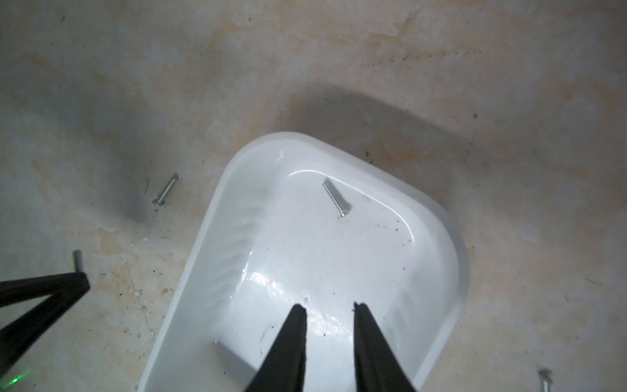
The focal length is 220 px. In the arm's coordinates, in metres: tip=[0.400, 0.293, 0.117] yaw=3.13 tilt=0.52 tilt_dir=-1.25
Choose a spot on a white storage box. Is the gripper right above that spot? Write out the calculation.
White storage box: at (339, 264)
Going straight down, the gripper lands at: (339, 258)
Error right in the picture ≈ 0.000 m
Error up in the picture ≈ -0.006 m
Picture right, in the arm's axes = (cos(yaw), sin(yaw)) = (cos(3.13), sin(3.13)) = (-1.000, 0.012)
Picture up, in the arm's axes = (-sin(yaw), cos(yaw)) = (-0.012, -1.000)
Move = error right · picture right + error up · picture up = 0.000 · (-1.000, 0.012) + (-0.006) · (-0.012, -1.000) = (0.000, 0.006) m
New position = tip + move = (0.400, 0.293) + (0.000, 0.006) = (0.400, 0.299) m
Distance to move = √(0.000² + 0.006²) = 0.006 m
Lined up (within 0.02 m)? 0.006 < 0.02, so yes
